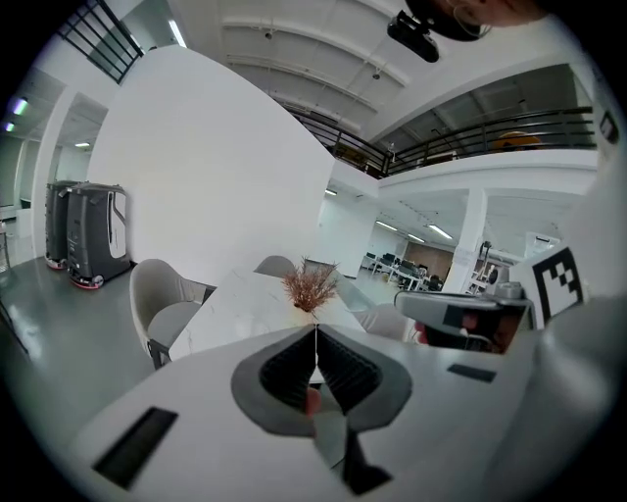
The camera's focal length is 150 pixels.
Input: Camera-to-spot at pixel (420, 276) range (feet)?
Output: 15.2 ft
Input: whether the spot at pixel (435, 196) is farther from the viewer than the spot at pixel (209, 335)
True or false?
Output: True
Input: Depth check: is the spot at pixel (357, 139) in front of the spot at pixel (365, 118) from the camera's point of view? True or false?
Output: True
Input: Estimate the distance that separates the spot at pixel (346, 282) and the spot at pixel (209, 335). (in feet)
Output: 12.3 ft
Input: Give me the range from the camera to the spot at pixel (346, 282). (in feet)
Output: 12.6 ft
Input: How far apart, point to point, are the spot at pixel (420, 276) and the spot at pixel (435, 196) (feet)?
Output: 11.7 ft
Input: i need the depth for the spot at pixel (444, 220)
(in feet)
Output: 10.3 ft
